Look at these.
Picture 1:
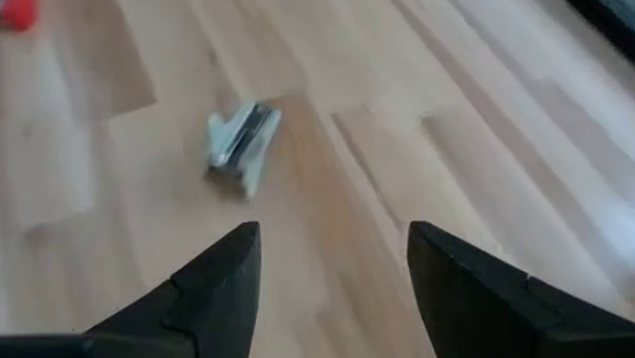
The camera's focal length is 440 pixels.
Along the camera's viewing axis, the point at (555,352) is 5.8 centimeters out.
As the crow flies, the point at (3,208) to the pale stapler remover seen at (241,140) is 11.6 centimeters.
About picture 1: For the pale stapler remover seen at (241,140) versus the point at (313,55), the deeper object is the point at (313,55).
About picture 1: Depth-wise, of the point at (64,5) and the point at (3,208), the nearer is the point at (3,208).
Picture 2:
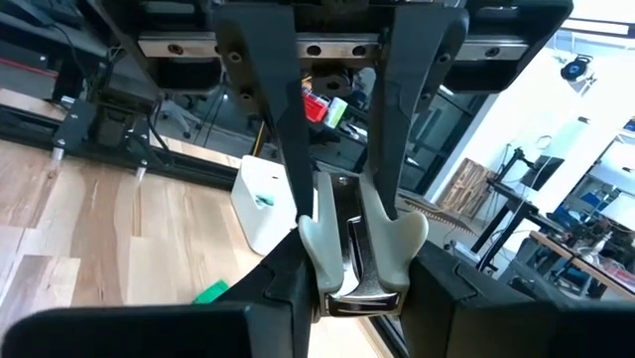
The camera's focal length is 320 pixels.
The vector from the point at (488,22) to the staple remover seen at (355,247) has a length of 11.6 centimeters.
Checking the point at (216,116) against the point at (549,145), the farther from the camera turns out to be the point at (549,145).
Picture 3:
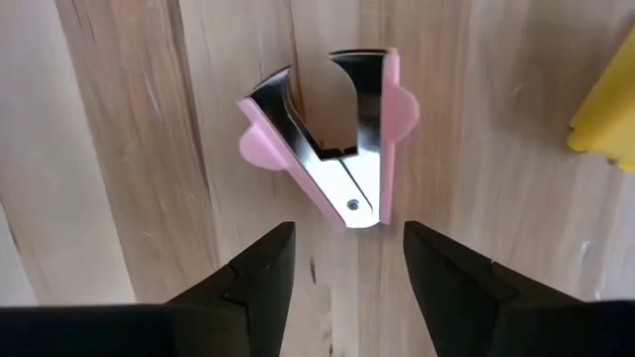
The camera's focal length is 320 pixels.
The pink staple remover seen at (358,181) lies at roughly 9.7 centimeters from the camera.
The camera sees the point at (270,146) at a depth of 9.4 centimeters.
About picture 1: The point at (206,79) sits 25.4 centimeters from the camera.
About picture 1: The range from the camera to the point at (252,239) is 9.4 centimeters.
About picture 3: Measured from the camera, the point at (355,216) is 10.2 centimeters away.
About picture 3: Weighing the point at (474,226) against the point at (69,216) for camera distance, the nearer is the point at (474,226).
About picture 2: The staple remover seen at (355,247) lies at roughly 9.0 centimeters from the camera.
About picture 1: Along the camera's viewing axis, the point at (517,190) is 25.1 centimeters out.
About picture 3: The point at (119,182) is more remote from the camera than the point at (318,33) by 2.7 centimeters.
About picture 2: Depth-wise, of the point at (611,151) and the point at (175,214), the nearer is the point at (175,214).
